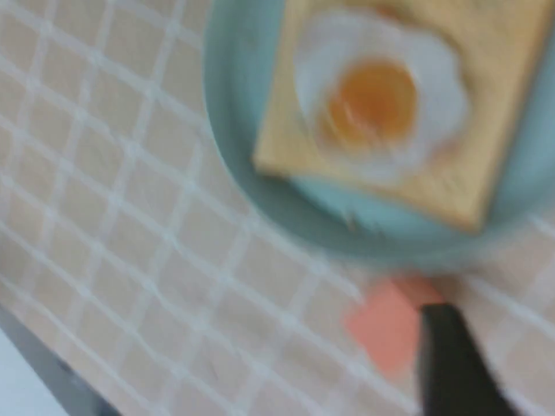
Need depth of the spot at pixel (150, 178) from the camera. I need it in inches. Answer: 13.5 in.
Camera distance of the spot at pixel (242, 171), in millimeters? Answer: 292 mm.
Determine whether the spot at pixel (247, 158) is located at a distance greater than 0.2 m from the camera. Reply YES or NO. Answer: YES.
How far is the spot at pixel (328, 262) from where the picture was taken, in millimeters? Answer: 295 mm.
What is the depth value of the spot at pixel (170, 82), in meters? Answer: 0.322 m.
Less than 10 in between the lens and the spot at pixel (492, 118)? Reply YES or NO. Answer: YES.
